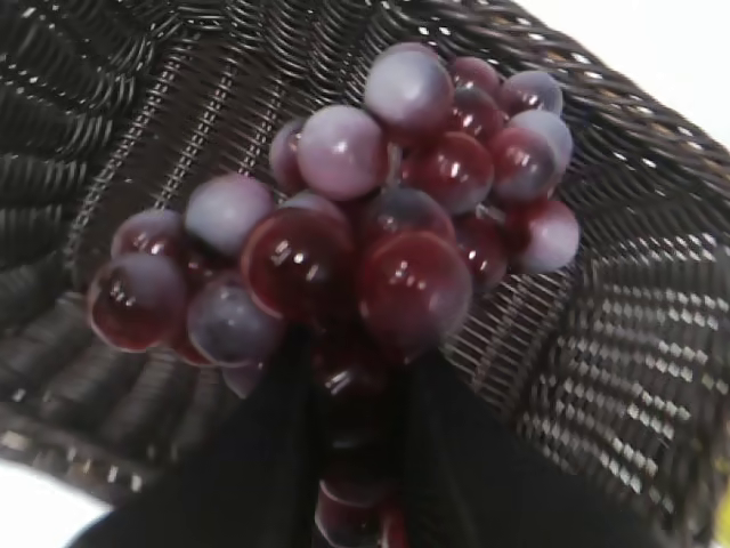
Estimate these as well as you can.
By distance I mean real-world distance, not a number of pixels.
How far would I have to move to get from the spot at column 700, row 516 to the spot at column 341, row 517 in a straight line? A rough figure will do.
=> 5 in
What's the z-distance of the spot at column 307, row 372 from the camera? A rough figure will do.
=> 4 in
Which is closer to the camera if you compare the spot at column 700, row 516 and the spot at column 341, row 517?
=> the spot at column 341, row 517
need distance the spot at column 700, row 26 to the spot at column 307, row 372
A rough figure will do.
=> 12 in
